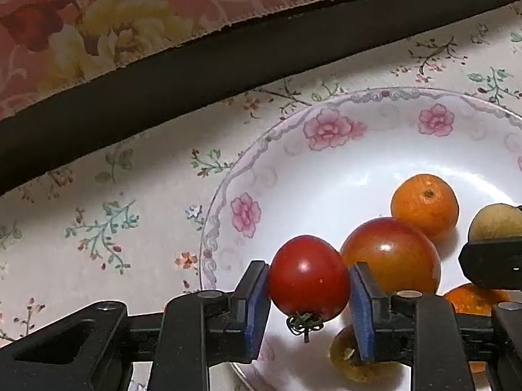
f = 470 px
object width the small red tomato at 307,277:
2.5cm.
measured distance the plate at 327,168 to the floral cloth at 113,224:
11.9cm.
